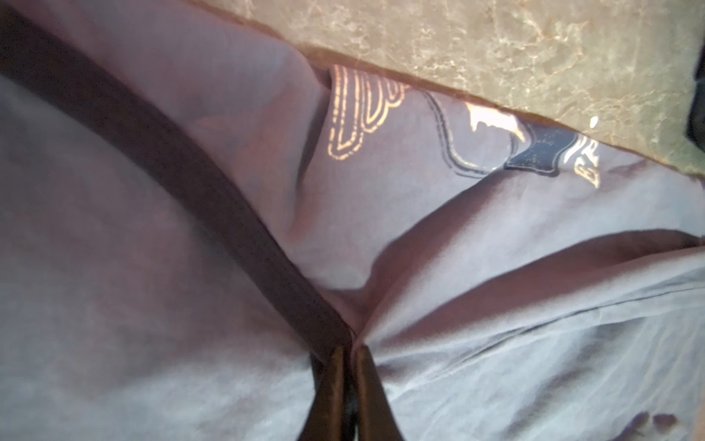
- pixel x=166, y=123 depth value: 8.9 cm
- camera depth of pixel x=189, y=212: 9.6 cm
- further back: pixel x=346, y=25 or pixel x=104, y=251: pixel x=346, y=25
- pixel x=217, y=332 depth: 10.3 cm
